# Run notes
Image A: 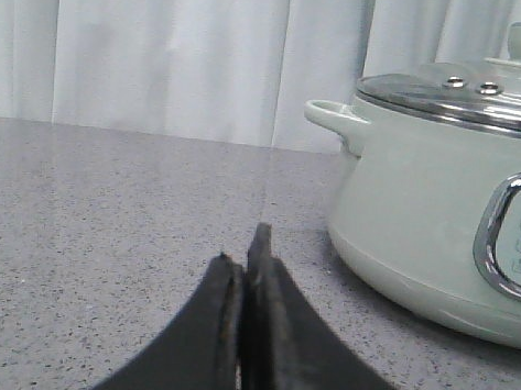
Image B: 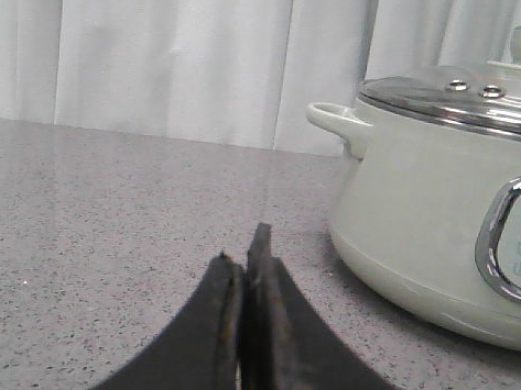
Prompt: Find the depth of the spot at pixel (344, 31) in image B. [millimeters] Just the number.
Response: 742

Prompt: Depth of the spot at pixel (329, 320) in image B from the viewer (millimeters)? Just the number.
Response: 346

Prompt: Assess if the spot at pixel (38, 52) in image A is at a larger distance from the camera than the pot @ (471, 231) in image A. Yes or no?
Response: Yes.

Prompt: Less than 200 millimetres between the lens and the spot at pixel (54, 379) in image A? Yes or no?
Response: No.

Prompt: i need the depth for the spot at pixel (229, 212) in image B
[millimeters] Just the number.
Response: 511

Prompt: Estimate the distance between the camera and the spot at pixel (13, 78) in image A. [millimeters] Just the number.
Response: 747

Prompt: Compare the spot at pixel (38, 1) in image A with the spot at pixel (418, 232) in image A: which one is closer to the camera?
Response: spot at pixel (418, 232) in image A

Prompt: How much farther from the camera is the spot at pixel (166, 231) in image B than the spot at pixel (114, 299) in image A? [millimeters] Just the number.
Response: 114

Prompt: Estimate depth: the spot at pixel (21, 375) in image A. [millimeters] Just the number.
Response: 260

